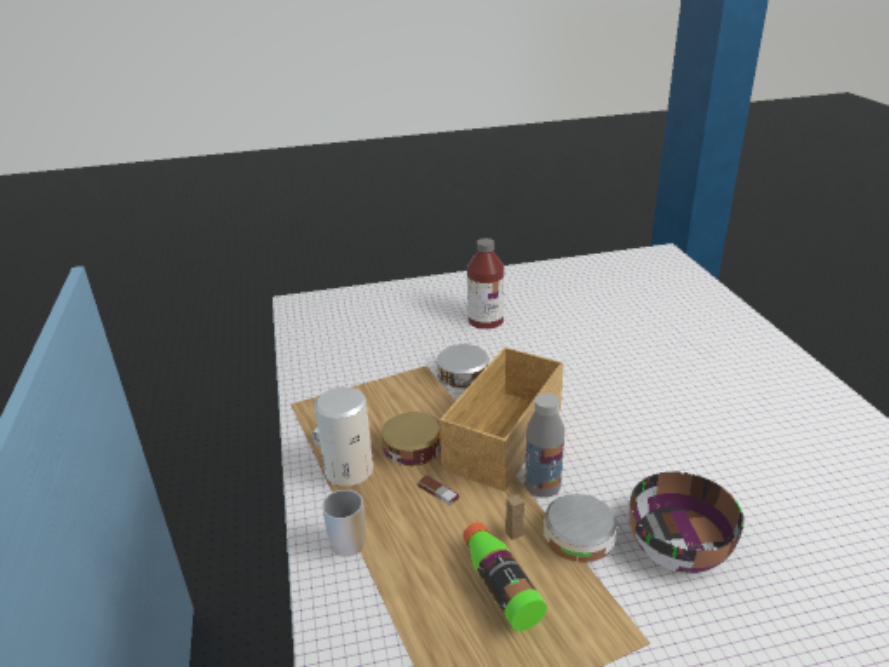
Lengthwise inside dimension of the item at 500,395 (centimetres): 19.2
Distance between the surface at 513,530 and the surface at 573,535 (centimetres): 7.5
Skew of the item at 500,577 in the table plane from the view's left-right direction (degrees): 65
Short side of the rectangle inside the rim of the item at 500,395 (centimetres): 8.9
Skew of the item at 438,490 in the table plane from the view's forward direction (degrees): 48
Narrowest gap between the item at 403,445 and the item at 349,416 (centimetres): 2.2
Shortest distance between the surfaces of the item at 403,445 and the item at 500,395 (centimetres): 1.6
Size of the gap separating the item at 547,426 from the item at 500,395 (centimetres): 1.5
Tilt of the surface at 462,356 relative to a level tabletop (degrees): 0
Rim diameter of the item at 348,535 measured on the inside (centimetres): 4.4
